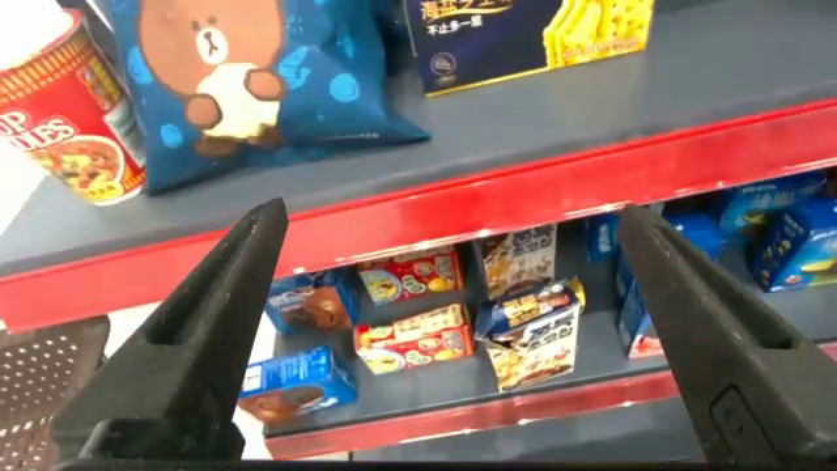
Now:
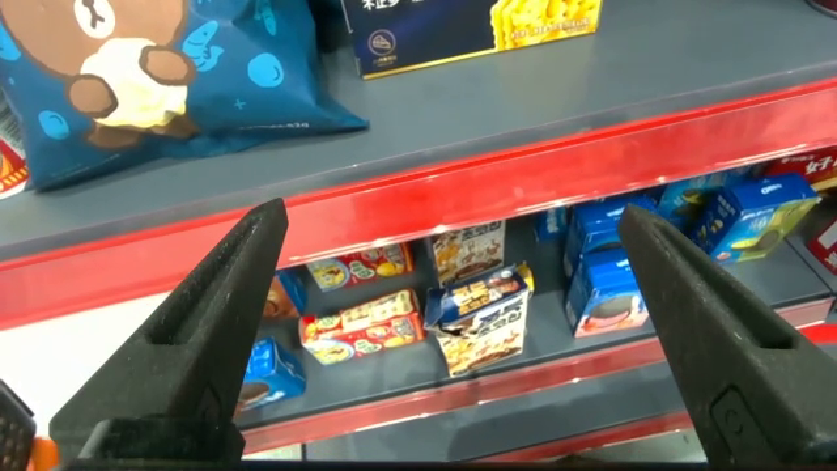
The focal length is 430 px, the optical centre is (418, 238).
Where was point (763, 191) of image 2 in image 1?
[835, 210]
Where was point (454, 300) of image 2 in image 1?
[505, 312]
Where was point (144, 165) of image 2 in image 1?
[235, 173]
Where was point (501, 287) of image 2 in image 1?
[552, 301]
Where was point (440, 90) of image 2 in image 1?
[495, 106]
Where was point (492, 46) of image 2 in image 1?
[544, 65]
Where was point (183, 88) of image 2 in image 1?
[276, 103]
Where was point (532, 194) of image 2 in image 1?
[578, 200]
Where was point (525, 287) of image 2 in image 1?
[576, 301]
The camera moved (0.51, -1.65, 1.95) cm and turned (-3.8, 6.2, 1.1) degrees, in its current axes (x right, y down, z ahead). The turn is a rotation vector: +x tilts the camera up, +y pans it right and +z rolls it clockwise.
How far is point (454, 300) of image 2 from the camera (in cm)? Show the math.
Match in image 1: (505, 312)
Lens distortion: small
With the camera's turn undone = (505, 312) rotated by (3.8, -6.2, -1.1) degrees = (458, 281)
Shift in y = 281 - 300 = -19 px
Pixels from centre = 281 - 238 = 43 px
Depth = (focal length * move down - pixels from centre * move ahead) / shift = (430 * (-1.65) - 43 * 1.95) / (-19) = (-709.5 - 83.85) / (-19) = -793.35 / (-19) = 41.8 cm
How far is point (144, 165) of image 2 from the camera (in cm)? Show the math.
Match in image 1: (235, 173)
Lens distortion: small
With the camera's turn undone = (235, 173) rotated by (3.8, -6.2, -1.1) degrees = (173, 143)
Shift in x = 173 - 144 = 29 px
Pixels from centre = 173 - 418 = -245 px
Depth = (focal length * move right - pixels from centre * move ahead) / shift = (430 * 0.51 - (-245) * 1.95) / 29 = (219.3 - (-477.75)) / 29 = 697.05 / 29 = 24.0 cm
